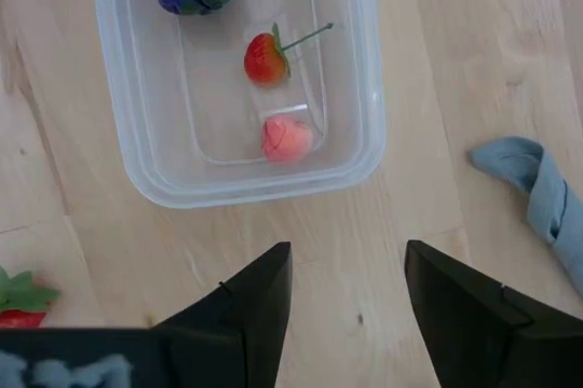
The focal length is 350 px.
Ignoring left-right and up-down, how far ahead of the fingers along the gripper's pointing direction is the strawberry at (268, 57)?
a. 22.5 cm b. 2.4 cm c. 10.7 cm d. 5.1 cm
c.
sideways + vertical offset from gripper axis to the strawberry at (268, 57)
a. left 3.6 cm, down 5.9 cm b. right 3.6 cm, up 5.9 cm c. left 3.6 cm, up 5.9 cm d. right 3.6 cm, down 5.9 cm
c.
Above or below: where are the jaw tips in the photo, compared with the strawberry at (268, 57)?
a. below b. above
a.
